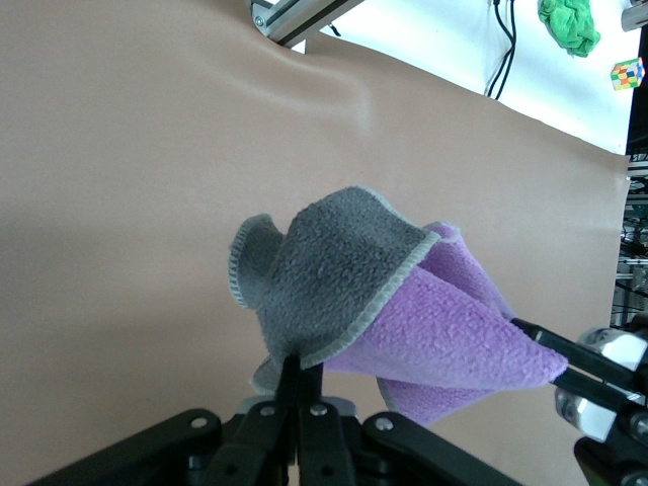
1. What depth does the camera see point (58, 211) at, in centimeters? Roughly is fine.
40cm
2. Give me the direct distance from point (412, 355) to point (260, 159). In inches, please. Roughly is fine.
16in
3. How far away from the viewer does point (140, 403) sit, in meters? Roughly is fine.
0.46m
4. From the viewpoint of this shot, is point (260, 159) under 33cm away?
No
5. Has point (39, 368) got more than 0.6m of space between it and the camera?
No
